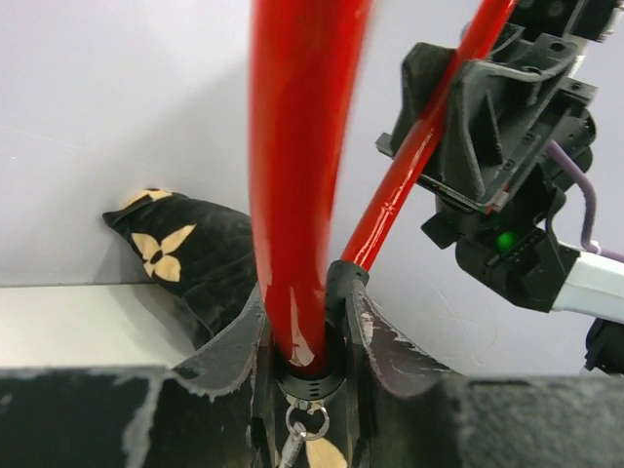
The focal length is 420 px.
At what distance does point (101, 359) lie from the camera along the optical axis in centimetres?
60.9

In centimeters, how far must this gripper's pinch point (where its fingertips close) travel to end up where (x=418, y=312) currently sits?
79.9

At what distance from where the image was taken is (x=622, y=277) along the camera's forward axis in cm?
36.5

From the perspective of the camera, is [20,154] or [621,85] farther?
[621,85]

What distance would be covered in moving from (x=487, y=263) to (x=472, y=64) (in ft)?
0.627

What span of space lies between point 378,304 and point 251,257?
360mm

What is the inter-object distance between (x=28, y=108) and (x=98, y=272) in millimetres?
334

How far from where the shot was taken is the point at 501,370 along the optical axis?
2.661 feet

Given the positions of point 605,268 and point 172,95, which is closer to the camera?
point 605,268

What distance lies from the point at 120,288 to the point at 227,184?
0.320 m

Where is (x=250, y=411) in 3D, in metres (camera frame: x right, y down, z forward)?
(-0.011, 0.032, 0.076)

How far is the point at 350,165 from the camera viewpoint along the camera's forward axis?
1.008 metres

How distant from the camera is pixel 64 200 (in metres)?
0.693

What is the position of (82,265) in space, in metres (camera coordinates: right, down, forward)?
(-0.421, 0.058, 0.777)

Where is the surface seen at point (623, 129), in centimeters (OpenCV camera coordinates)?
(56.0, -18.8, 73.9)

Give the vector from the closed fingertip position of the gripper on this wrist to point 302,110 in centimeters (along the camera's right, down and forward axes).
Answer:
(-0.2, -3.7, -8.7)

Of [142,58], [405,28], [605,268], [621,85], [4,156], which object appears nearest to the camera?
[605,268]

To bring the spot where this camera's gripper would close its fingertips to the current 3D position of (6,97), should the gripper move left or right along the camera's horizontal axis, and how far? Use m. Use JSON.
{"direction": "left", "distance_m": 0.407}

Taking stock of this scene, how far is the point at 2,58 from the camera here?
21.24 inches

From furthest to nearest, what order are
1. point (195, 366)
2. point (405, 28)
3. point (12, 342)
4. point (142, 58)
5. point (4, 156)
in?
point (405, 28), point (142, 58), point (4, 156), point (12, 342), point (195, 366)

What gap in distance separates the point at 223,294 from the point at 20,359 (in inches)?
10.63

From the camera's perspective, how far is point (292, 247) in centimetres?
8.0

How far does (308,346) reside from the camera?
10.4 cm

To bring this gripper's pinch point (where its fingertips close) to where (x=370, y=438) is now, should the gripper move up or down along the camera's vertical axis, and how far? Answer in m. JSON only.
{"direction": "down", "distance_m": 0.021}

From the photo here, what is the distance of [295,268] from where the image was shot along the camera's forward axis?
8.4 centimetres

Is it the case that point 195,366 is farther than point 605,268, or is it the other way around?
point 605,268

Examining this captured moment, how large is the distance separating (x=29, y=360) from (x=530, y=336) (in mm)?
820
